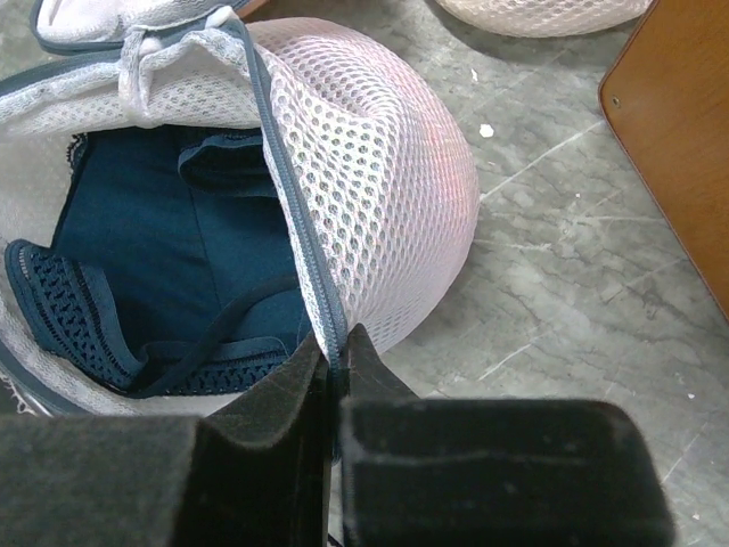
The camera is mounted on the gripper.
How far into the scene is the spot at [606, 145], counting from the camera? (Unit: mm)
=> 240 mm
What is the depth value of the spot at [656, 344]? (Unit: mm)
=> 235 mm
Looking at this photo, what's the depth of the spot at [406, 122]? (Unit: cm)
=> 14.9 cm
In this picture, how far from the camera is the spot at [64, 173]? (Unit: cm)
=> 19.7 cm
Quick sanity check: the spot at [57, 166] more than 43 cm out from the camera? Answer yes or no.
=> no
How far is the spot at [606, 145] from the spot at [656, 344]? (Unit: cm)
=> 9.9 cm
